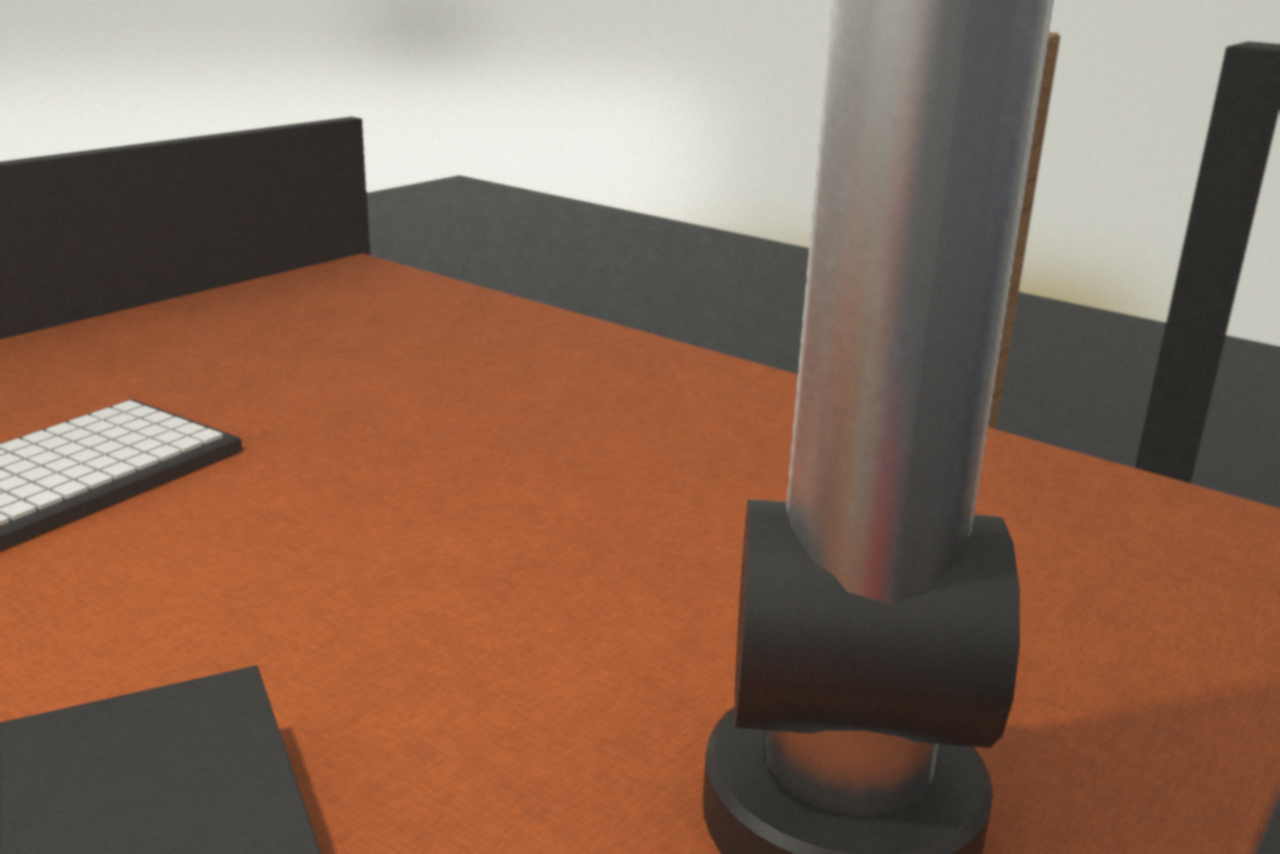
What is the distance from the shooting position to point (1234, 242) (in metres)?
2.491

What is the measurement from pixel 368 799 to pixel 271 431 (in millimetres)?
458

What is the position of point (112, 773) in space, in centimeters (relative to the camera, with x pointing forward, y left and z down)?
(51.1, 22.6, 14.8)

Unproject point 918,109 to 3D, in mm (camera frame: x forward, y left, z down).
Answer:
(405, -94, -108)

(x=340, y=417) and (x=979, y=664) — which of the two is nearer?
(x=979, y=664)

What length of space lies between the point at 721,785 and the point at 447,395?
0.577m

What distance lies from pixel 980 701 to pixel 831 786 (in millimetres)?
80

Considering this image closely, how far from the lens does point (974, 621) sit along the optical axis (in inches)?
18.53

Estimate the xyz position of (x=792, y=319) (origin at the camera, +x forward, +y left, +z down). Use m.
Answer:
(4.334, -0.554, -0.391)

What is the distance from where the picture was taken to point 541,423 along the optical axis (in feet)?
3.245

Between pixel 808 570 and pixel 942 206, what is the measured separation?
15.4 cm

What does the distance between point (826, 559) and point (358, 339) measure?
78.4 cm

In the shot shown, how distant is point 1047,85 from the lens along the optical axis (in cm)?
163.3

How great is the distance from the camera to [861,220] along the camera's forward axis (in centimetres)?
42.7

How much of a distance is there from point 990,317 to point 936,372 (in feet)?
0.096

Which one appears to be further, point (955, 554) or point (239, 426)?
point (239, 426)

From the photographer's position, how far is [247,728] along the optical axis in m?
0.542

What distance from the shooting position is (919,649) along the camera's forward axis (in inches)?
18.54

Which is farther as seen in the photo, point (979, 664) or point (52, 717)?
point (52, 717)

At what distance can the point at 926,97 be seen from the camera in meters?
0.403

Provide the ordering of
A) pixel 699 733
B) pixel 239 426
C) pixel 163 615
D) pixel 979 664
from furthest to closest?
pixel 239 426 > pixel 163 615 > pixel 699 733 > pixel 979 664

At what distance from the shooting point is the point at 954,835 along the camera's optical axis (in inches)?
19.93

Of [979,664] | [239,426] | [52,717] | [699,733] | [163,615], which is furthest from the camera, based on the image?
[239,426]
